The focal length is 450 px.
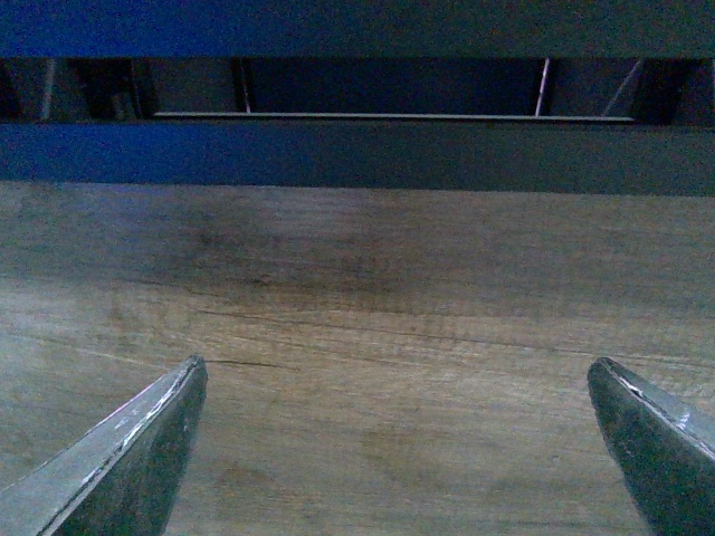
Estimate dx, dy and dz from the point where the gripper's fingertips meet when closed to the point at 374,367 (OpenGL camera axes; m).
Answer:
(0.002, -0.028, -0.137)

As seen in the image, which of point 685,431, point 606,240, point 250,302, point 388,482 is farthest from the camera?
point 388,482

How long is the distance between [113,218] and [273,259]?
8.1 centimetres

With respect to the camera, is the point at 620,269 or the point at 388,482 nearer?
the point at 620,269

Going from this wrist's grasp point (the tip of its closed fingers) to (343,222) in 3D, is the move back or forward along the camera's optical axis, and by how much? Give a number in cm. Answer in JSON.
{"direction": "forward", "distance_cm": 10.3}

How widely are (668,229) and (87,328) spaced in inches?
11.63

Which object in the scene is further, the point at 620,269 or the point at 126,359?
the point at 126,359

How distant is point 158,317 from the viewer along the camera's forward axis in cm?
23.8

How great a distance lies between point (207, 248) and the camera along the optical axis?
217 millimetres

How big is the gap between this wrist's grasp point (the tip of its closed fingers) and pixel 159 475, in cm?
5.0

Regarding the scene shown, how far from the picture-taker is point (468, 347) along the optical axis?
0.227m

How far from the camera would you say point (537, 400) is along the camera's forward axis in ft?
0.785

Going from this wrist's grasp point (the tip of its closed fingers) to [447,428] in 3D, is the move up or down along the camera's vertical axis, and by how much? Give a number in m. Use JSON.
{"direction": "down", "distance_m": 0.066}

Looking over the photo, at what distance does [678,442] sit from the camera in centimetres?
7.6

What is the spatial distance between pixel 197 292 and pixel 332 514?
0.183 metres

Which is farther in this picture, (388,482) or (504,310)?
(388,482)

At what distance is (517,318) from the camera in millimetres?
217

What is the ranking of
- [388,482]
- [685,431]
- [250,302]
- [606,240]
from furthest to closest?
[388,482]
[250,302]
[606,240]
[685,431]

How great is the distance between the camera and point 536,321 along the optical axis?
21.7 cm

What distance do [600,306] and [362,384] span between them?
0.126m

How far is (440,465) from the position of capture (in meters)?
0.268

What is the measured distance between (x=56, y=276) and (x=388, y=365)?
0.595 ft

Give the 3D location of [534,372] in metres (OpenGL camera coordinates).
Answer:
(0.092, -0.052, -0.231)

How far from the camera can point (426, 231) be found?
0.661 feet

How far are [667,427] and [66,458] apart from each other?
10.0cm

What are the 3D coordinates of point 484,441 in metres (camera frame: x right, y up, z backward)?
(0.073, -0.097, -0.256)

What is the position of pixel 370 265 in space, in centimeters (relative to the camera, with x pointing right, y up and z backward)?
(0.6, 0.4, -21.1)
